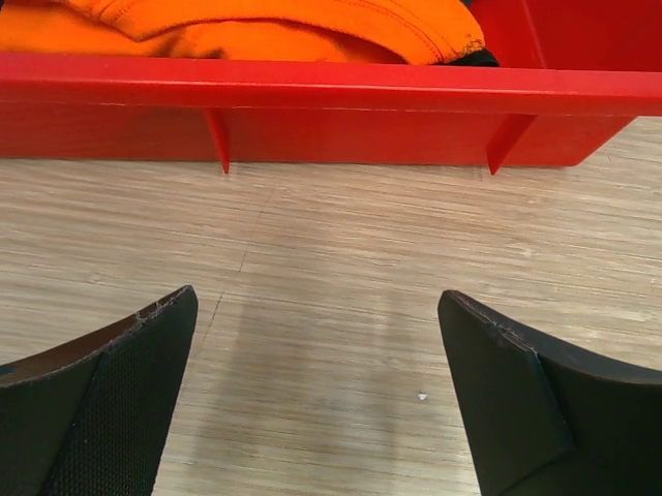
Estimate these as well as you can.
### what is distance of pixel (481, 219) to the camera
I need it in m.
I'd estimate 0.223 metres.

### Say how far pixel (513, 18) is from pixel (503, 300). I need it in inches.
Approximately 8.3 inches.

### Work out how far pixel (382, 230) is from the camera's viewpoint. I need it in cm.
21.7 centimetres or so.

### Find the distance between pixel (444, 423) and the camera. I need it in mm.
About 180 millimetres from the camera.

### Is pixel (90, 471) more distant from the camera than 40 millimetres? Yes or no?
Yes

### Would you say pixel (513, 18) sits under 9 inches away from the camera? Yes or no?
No

